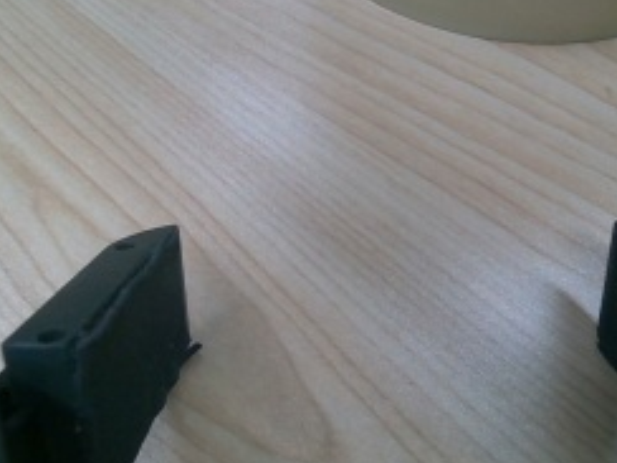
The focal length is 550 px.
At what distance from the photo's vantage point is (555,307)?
0.338 ft

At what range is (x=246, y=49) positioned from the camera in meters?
0.139

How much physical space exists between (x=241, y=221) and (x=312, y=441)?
0.150 ft

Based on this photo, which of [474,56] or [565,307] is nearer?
[565,307]

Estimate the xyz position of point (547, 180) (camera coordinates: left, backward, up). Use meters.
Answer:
(-0.052, -0.116, 0.011)

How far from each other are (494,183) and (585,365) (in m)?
0.041

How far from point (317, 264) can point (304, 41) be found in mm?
62

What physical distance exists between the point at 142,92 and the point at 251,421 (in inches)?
3.22

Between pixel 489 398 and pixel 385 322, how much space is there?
0.023 meters

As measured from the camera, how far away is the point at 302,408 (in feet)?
0.321

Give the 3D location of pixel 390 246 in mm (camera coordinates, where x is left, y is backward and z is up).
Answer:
(-17, -111, -3)

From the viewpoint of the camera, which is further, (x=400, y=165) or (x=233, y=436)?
(x=400, y=165)

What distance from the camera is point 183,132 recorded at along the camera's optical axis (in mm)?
128

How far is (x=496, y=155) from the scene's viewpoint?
12.0cm

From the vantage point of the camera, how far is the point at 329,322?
0.344 ft

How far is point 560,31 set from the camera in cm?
13.0

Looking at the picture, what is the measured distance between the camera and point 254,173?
4.79 inches

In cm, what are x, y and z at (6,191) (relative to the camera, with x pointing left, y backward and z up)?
(6.6, -12.4, 0.9)

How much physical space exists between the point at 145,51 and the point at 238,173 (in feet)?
0.150

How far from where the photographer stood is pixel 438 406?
9.7cm
